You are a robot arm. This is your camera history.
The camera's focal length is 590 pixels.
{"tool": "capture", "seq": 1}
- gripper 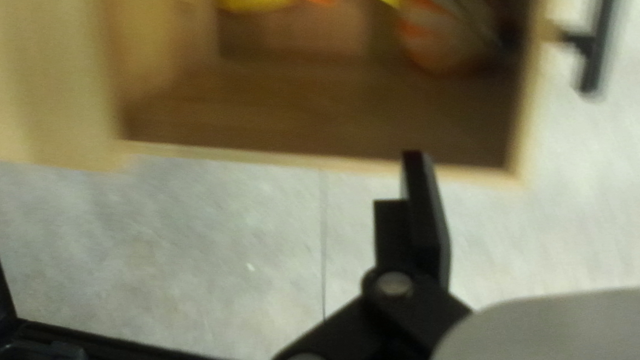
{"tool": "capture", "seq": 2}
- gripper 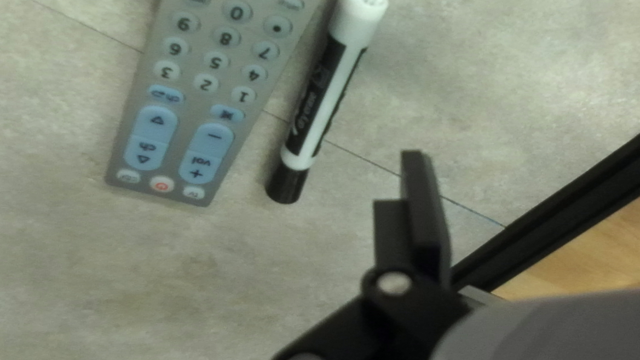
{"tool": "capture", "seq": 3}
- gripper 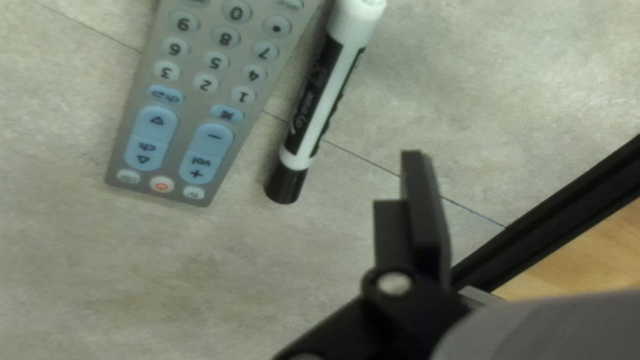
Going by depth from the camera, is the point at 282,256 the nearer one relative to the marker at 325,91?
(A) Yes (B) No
(B)

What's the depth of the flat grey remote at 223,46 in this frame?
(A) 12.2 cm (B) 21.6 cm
(B)

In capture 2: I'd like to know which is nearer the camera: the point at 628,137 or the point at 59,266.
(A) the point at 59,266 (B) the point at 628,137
(B)

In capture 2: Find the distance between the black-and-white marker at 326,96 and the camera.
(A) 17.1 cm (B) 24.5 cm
(B)

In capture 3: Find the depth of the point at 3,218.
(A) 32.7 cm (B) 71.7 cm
(A)

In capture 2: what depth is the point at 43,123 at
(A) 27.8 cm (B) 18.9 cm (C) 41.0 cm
(A)

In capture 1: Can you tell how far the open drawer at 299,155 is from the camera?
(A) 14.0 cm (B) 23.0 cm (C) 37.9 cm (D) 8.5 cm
(B)

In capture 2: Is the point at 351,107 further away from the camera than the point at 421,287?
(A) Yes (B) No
(A)

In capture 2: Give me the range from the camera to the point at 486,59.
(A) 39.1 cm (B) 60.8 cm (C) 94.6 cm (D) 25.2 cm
(D)

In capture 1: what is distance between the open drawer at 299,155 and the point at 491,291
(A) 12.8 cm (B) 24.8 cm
(B)

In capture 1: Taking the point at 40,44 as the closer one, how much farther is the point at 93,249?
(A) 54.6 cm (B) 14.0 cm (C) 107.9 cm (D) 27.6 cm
(D)

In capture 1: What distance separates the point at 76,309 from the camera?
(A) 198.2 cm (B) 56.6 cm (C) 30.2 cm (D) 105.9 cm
(B)

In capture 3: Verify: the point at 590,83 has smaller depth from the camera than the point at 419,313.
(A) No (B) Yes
(A)

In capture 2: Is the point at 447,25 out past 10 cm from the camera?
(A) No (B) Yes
(B)

